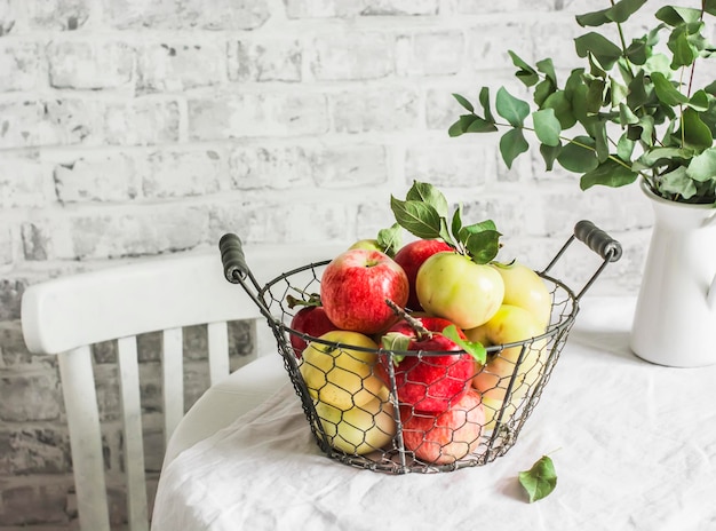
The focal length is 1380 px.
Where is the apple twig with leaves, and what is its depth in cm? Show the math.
Position in the image: (437, 224)
Edges: (391, 196), (496, 251)
Span in pixels = √((496 − 391)² + (251 − 196)²) = 119 px
Actual span ≈ 10.5 cm
Distance = focal length × actual span ÷ span in pixels = 1380 × 10.5 ÷ 119 = 121.8 cm
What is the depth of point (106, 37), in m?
1.735
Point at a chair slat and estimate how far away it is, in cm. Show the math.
Position in the image: (172, 380)
Edges: (165, 446), (173, 329)
Span in pixels = √((173 − 165)² + (446 − 329)²) = 117 px
Actual span ≈ 13.8 cm
Distance = focal length × actual span ÷ span in pixels = 1380 × 13.8 ÷ 117 = 162.8 cm
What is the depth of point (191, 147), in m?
1.798
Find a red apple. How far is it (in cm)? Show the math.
Position in the image: (428, 367)
Edges: (399, 322), (451, 402)
Span in pixels = √((451 − 399)² + (402 − 322)²) = 95 px
Actual span ≈ 7.7 cm
Distance = focal length × actual span ÷ span in pixels = 1380 × 7.7 ÷ 95 = 111.9 cm
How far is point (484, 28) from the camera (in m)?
1.803
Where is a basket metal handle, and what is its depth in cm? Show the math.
Position in the image: (240, 270)
Edges: (222, 236), (271, 321)
Span in pixels = √((271 − 222)² + (321 − 236)²) = 98 px
Actual span ≈ 8.8 cm
Distance = focal length × actual span ÷ span in pixels = 1380 × 8.8 ÷ 98 = 123.9 cm
